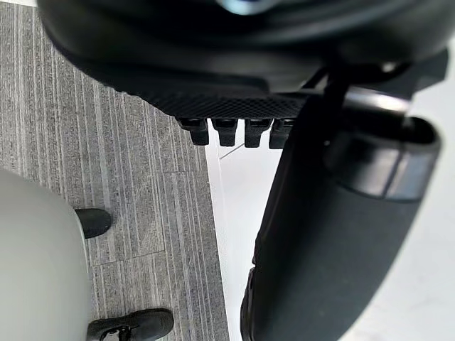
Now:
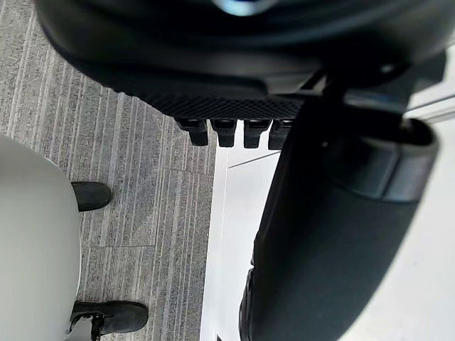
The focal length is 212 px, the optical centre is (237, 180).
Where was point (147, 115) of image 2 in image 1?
[128, 123]
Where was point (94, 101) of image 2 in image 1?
[72, 120]
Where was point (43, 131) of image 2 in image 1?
[28, 160]
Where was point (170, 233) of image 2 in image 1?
[177, 235]
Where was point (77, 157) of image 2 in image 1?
[67, 179]
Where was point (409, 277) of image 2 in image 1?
hidden
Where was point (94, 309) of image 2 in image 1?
[118, 323]
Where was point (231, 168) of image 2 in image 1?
[223, 158]
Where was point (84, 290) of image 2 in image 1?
[105, 308]
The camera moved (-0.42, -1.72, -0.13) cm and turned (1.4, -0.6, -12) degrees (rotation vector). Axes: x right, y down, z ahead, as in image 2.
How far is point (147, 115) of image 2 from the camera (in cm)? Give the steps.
In image 1: (128, 123)
Lens distortion: small
Corrected for the turn = (128, 123) rotated by (-1.4, 0.6, 12) degrees = (145, 108)
Disparity in y = 108 - 115 = -7 px, too small to triangulate
Estimated depth ~ 57.8 cm
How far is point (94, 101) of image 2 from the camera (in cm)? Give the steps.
In image 1: (72, 120)
Lens distortion: small
Corrected for the turn = (72, 120) rotated by (-1.4, 0.6, 12) degrees = (92, 94)
Disparity in y = 94 - 101 = -7 px, too small to triangulate
Estimated depth ~ 52.6 cm
